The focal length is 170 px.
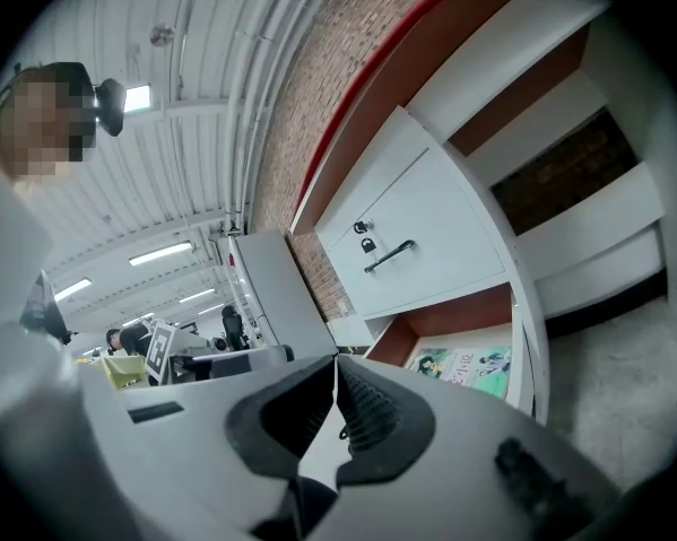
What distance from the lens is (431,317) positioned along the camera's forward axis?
0.378 m

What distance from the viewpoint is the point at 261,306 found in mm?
1445

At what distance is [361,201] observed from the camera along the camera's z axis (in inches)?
11.42

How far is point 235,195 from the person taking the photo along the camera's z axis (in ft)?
7.416

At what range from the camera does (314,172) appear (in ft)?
0.873

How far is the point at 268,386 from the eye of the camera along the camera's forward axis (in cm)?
6.3

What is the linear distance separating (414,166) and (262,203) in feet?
8.068

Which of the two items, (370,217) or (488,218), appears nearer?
(488,218)

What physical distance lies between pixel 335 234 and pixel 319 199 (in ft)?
0.279

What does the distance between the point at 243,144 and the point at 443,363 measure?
2.465 meters

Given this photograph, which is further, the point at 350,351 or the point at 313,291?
the point at 313,291

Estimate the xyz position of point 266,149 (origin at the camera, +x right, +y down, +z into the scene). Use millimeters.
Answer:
(-855, -1444, 1698)

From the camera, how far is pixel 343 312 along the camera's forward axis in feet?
4.890

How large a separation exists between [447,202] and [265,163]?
2.293 metres

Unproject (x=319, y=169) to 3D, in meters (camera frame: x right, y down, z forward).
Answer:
(-0.031, -0.166, 0.257)

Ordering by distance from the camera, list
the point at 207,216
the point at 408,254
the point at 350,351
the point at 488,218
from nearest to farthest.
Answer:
1. the point at 488,218
2. the point at 408,254
3. the point at 350,351
4. the point at 207,216

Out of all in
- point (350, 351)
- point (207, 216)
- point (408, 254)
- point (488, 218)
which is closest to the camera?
point (488, 218)

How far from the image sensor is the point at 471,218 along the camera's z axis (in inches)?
6.58

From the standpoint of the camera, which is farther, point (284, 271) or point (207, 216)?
point (207, 216)

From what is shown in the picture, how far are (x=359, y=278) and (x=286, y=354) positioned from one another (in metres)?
0.238

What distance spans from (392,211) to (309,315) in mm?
1558

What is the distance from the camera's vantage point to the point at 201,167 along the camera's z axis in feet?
5.643

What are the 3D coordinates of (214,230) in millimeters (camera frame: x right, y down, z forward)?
(-2518, -810, 2971)
